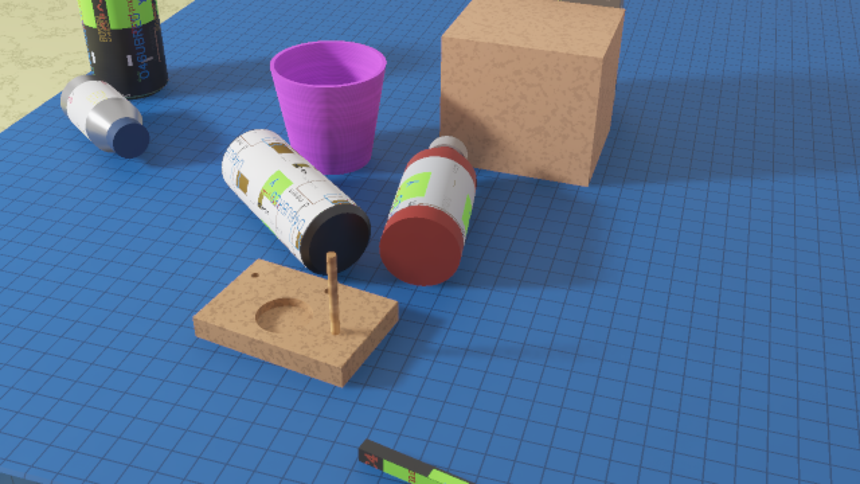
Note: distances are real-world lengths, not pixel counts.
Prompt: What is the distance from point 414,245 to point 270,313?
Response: 10.1 centimetres.

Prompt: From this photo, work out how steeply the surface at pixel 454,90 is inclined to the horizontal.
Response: 90°.

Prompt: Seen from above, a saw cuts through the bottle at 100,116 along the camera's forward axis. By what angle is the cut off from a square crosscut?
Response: 52°.

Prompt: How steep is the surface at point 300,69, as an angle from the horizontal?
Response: 80°.

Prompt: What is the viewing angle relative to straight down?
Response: 56°.

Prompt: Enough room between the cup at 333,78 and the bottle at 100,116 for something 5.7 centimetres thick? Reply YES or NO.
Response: YES.

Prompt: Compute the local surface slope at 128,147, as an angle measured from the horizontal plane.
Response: 90°.

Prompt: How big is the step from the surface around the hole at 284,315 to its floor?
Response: 0.6 centimetres.

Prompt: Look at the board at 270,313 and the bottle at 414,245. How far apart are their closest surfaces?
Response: 3.2 centimetres.

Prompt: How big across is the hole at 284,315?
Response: 3.5 centimetres.

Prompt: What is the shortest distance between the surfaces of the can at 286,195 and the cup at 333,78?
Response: 1.7 centimetres.

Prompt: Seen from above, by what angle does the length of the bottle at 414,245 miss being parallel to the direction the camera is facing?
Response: 8°.

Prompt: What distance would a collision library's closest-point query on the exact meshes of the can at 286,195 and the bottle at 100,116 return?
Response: 9.1 centimetres.

